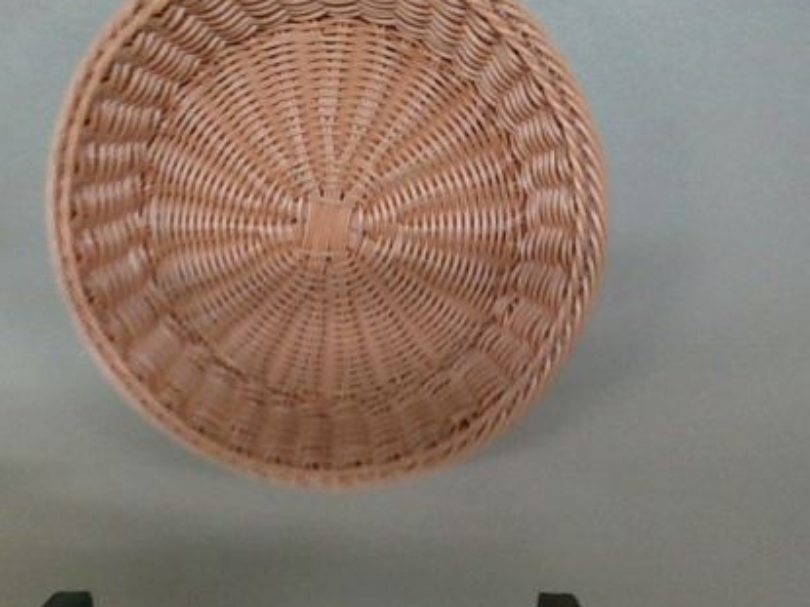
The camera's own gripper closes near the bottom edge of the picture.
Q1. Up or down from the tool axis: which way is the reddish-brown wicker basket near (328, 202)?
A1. Up

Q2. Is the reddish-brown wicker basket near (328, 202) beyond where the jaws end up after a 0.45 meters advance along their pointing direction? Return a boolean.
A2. False

